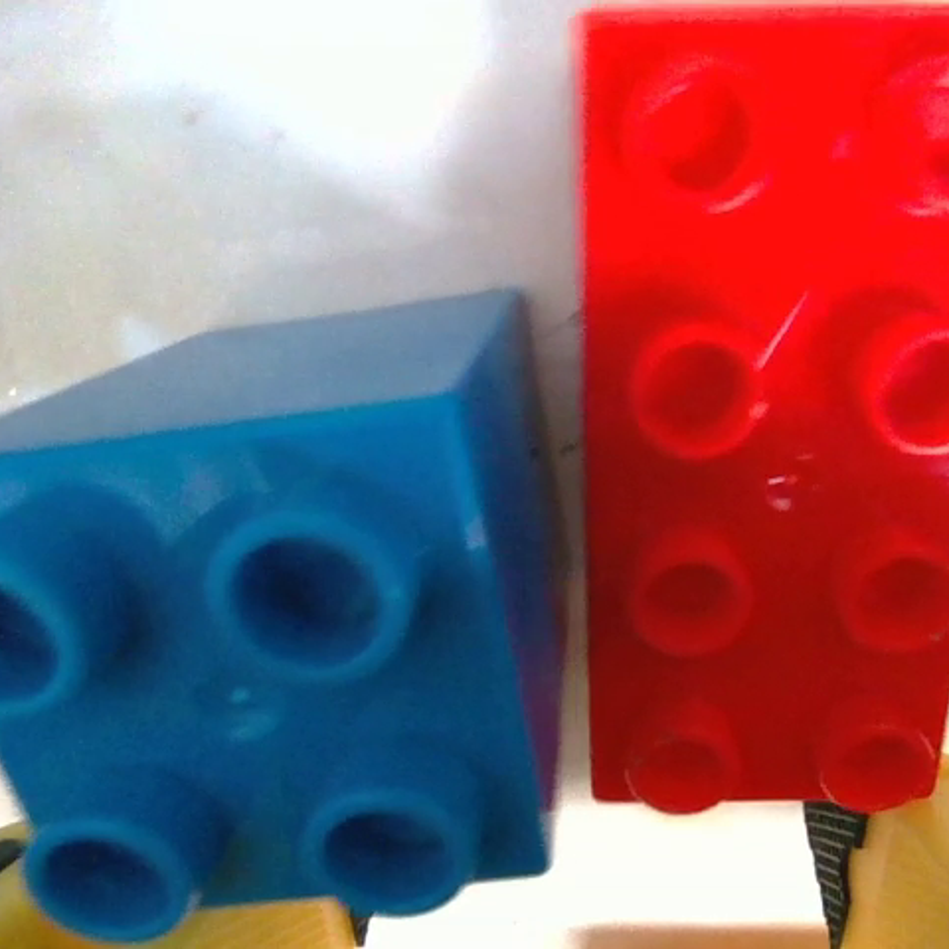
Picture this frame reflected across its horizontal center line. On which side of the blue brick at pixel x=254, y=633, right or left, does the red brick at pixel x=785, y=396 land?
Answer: right
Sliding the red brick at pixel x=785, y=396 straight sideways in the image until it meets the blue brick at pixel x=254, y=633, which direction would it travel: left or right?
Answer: left
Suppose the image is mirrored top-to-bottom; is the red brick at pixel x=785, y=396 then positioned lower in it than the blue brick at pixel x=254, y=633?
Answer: yes
